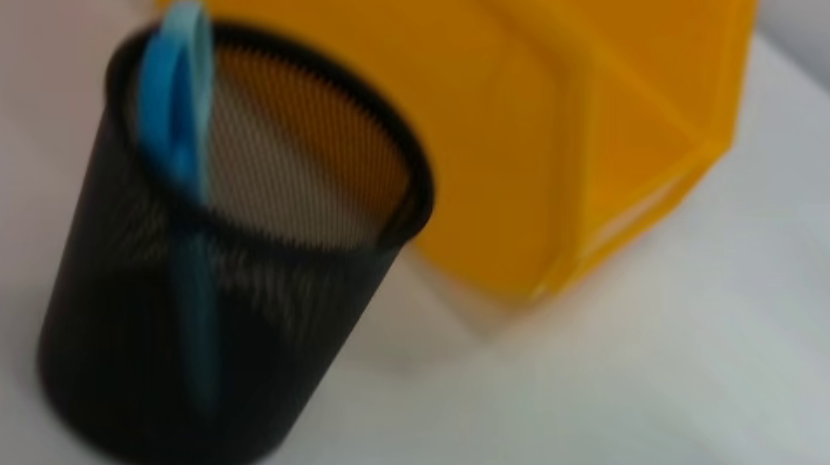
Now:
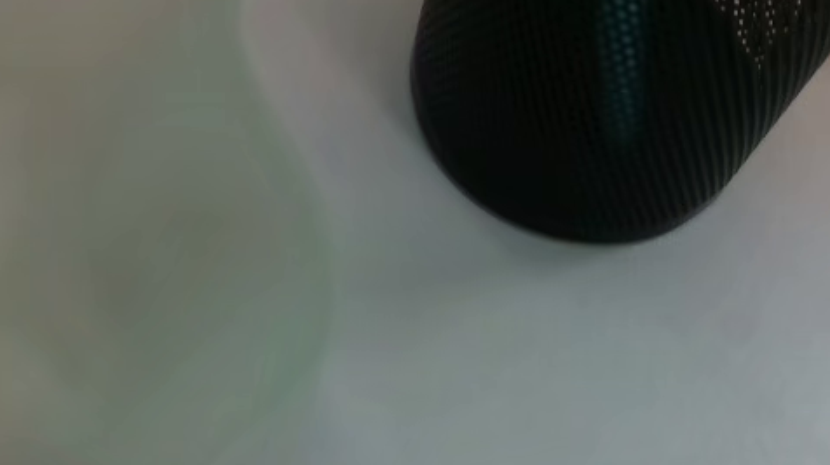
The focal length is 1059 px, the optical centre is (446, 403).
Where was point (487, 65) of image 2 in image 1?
[102, 346]
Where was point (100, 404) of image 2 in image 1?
out of view
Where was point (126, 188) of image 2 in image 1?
out of view
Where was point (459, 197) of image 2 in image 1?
[77, 445]
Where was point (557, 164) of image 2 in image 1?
[157, 418]
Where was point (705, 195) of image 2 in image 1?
[271, 445]
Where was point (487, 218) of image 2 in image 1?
[101, 461]
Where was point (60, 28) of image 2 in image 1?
out of view
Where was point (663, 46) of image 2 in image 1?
[229, 338]
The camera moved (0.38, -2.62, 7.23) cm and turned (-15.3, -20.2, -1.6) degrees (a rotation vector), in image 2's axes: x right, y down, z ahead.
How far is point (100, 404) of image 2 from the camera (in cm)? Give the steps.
In image 1: out of view, so can't triangulate
Depth by eye ≈ 20.2 cm
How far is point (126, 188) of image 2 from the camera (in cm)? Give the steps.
In image 1: out of view, so can't triangulate
Depth by eye ≈ 21.9 cm
